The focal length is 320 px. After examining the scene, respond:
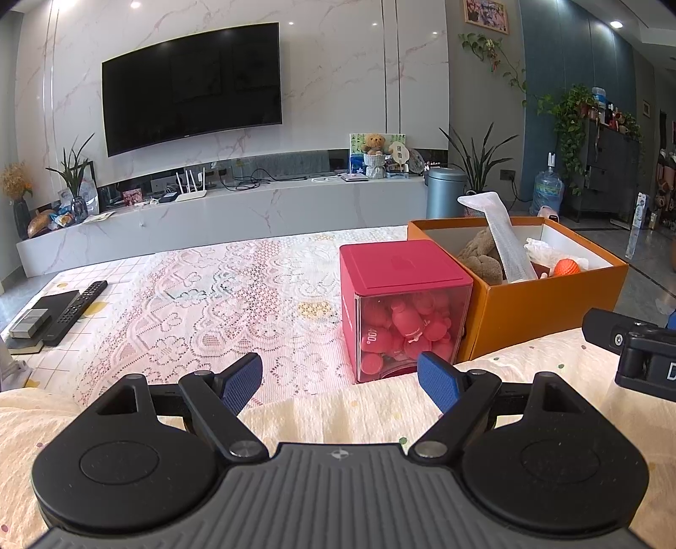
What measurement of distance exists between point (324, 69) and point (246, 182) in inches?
35.28

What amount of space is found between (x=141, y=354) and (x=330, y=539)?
43.3 cm

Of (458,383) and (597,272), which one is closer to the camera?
(458,383)

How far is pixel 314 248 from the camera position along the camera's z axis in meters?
0.67

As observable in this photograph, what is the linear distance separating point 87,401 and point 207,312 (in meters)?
0.24

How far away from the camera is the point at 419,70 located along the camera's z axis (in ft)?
5.75

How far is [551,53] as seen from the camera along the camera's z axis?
1.70m

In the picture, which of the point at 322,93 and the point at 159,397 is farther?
the point at 322,93

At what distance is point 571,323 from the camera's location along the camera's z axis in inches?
13.00

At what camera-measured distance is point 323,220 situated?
1895 mm

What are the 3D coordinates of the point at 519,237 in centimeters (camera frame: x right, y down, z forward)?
(32.3, -8.1, 49.7)

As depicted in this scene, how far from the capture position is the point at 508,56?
1.74m

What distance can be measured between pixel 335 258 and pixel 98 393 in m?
0.48

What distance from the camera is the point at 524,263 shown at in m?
0.34

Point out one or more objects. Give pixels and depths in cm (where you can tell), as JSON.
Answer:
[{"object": "orange ball", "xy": [566, 267]}, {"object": "cream dotted cloth", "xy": [347, 409], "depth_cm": 21.8}, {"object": "open orange box", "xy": [545, 300], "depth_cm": 29.8}, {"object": "red-lidded clear cube", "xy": [405, 304]}, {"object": "brown plush toy", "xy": [482, 262], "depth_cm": 35.8}, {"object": "white foam sheet", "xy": [505, 240], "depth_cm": 33.2}]

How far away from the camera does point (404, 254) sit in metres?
0.34

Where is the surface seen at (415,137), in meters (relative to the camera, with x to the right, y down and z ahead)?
(0.526, -1.017, 1.985)

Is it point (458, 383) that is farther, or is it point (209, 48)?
point (209, 48)
